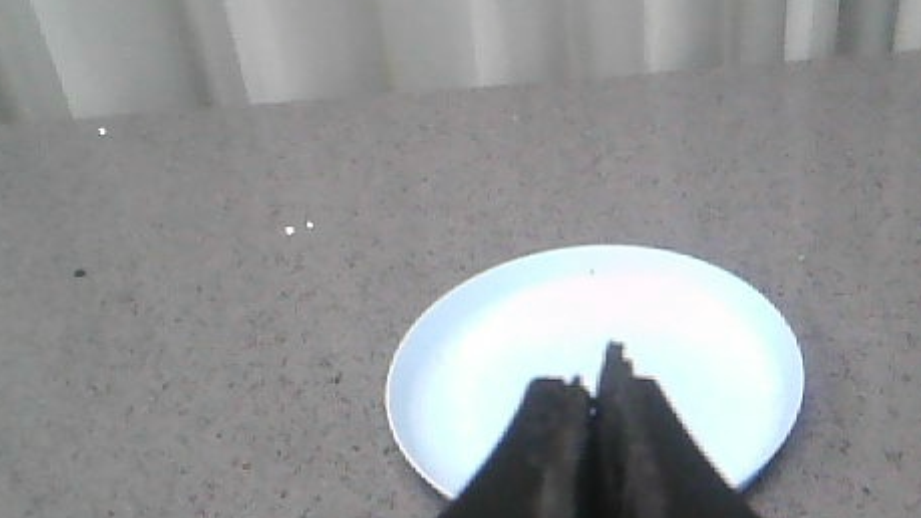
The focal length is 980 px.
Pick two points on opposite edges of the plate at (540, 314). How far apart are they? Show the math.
Real size ≈ 18.8 cm
Edge pixels: (387, 374), (802, 362)
Size in the image = √((802 - 387)² + (374 - 362)²) = 415 px
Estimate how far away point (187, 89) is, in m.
0.756
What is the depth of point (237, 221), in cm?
60.6
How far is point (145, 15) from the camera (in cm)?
71.8
